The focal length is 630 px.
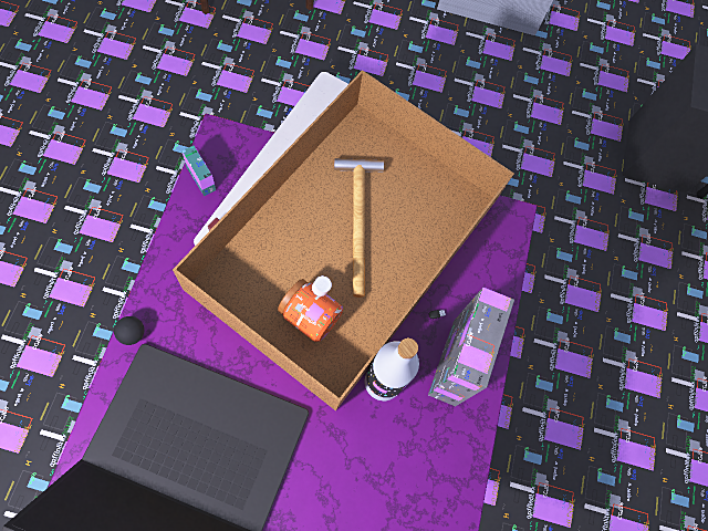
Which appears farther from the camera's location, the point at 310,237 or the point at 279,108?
the point at 279,108

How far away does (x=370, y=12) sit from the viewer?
2.362 metres

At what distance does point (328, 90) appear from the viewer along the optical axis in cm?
150.5

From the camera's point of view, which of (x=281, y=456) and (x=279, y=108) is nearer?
(x=281, y=456)

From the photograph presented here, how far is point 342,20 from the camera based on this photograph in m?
2.338

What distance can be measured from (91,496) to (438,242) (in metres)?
0.835

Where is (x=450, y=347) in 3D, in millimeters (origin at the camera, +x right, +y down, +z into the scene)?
(186, 158, 1217)

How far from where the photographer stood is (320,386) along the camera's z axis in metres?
1.140

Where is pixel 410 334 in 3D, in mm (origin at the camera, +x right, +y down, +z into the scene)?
(118, 143, 1312)

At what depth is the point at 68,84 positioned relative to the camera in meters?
2.142

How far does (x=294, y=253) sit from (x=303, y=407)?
12.80 inches

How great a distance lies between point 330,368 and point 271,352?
0.456ft

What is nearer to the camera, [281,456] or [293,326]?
[281,456]

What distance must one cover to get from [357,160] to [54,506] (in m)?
0.887

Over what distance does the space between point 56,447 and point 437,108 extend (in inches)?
63.60

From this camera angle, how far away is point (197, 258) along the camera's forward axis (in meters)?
1.248

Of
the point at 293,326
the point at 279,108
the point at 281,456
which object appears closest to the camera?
the point at 281,456

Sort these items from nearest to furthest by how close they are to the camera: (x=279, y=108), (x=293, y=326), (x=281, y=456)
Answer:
(x=281, y=456), (x=293, y=326), (x=279, y=108)

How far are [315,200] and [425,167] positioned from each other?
266 mm

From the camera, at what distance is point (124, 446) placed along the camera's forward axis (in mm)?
1174

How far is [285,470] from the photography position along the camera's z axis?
118.7cm

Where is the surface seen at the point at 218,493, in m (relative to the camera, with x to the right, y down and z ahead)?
(-0.249, 0.420, 1.160)

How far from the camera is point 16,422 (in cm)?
175.0
